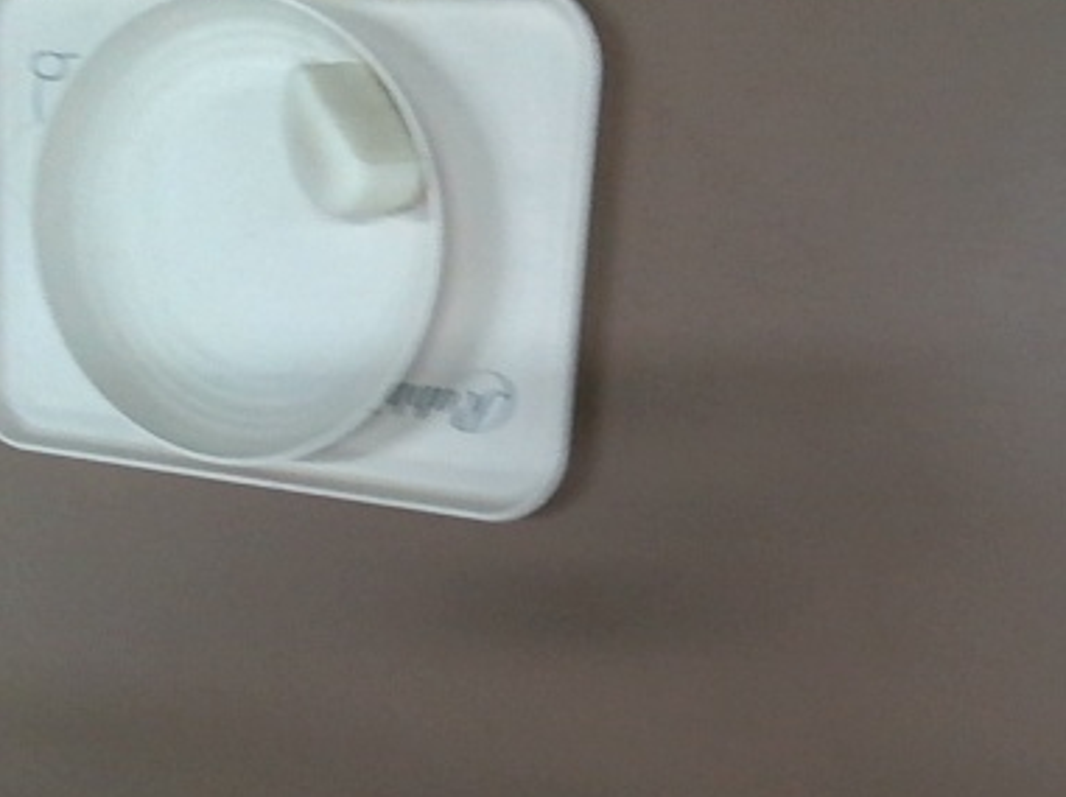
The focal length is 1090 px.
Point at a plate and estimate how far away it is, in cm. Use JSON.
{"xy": [197, 275], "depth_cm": 49.0}
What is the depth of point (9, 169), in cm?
50.8
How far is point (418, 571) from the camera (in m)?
0.49
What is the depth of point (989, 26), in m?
0.40
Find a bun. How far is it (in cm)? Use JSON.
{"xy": [356, 138], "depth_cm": 43.6}
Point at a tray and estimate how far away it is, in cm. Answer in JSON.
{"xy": [544, 244], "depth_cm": 45.1}
